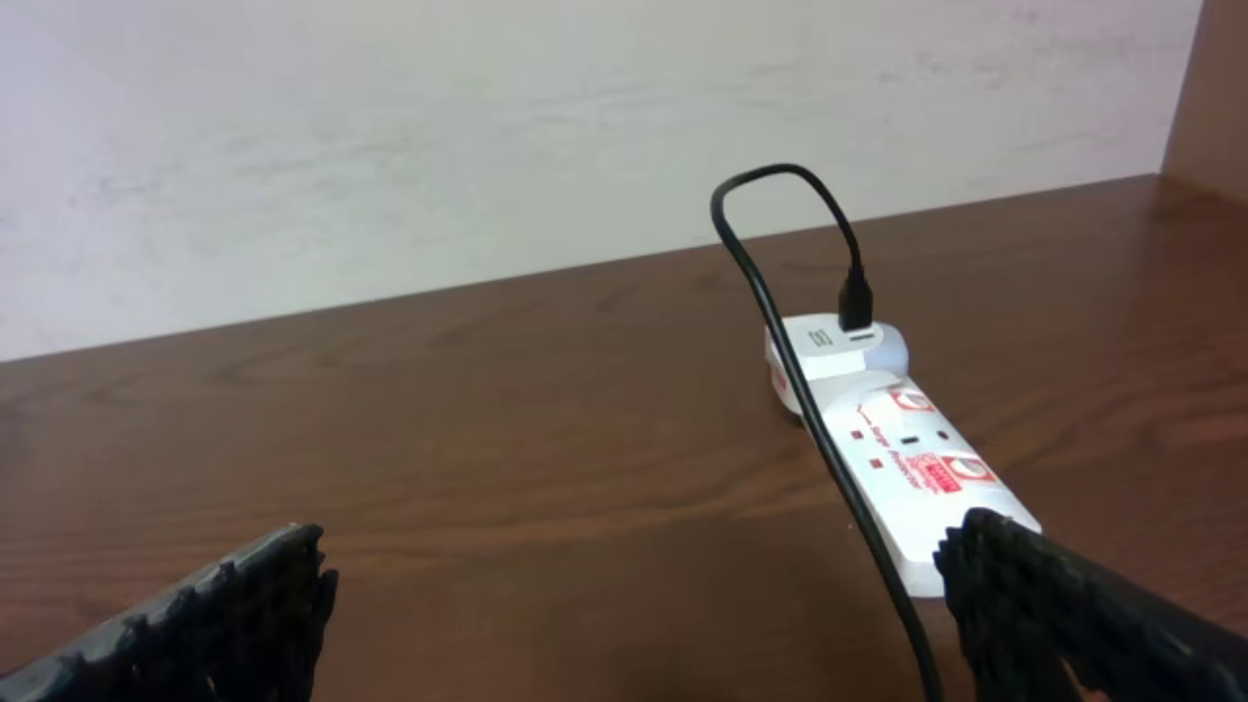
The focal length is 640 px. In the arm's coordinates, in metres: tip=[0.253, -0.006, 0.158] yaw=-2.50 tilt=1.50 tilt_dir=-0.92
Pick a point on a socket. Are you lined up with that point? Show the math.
Socket: at (907, 439)
Going straight down, the gripper lands: below the picture
Gap right in the picture: about 0.124 m
Gap up in the picture: about 0.188 m
Picture right, in the arm's axes = (cos(yaw), sin(yaw)) = (cos(-2.50), sin(-2.50)) = (-0.801, -0.598)
Picture up, in the arm's axes = (-sin(yaw), cos(yaw)) = (0.598, -0.801)
Move = gap right * picture right + gap up * picture up = 0.124 * (-0.801, -0.598) + 0.188 * (0.598, -0.801) = (0.013, -0.225) m
Goal = tip + move = (0.253, -0.006) + (0.013, -0.225) = (0.266, -0.231) m
Distance to move = sqrt(0.013^2 + (-0.225)^2) = 0.225 m
Lined up (within 0.02 m)? 0.225 >= 0.02, so no
